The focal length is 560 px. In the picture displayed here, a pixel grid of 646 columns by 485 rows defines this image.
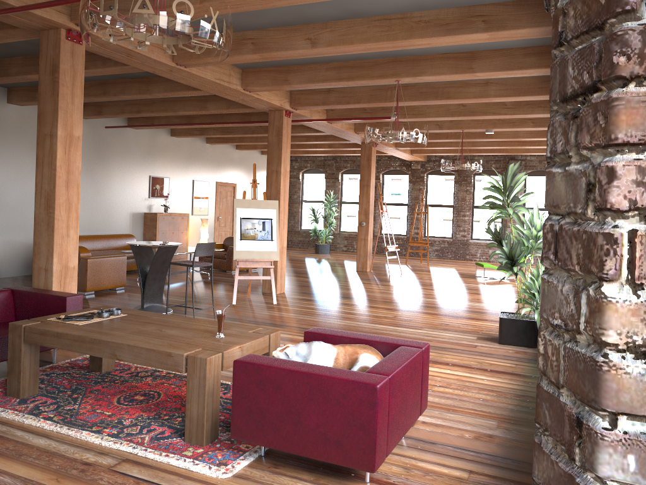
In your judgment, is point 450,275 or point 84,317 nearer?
point 84,317

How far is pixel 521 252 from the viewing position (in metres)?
6.23

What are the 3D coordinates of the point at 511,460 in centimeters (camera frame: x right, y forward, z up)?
(114, 336, -146)

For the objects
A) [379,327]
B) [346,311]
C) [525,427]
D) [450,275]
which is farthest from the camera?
[450,275]

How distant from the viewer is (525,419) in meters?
4.05

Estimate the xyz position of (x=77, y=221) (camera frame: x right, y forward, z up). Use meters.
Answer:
(-2.45, 5.57, -0.05)

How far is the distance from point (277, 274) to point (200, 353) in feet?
19.5

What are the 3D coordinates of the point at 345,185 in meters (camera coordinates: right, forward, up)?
(0.76, 19.02, 1.04)

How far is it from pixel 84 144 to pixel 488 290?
28.6 ft

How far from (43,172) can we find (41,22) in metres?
1.39

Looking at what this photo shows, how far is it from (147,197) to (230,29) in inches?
430

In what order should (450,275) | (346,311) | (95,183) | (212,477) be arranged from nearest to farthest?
(212,477)
(346,311)
(95,183)
(450,275)

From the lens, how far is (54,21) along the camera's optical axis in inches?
202

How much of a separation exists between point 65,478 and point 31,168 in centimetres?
892

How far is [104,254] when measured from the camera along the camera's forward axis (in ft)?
35.8

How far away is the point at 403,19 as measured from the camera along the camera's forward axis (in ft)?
17.8

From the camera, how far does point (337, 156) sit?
18915 millimetres

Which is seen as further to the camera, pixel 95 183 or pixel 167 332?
pixel 95 183

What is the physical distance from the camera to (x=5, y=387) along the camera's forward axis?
4.22 meters

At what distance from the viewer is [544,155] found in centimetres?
1620

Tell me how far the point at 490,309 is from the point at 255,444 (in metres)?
6.42

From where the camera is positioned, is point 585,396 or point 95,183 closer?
point 585,396

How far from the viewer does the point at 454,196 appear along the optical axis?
1745 cm
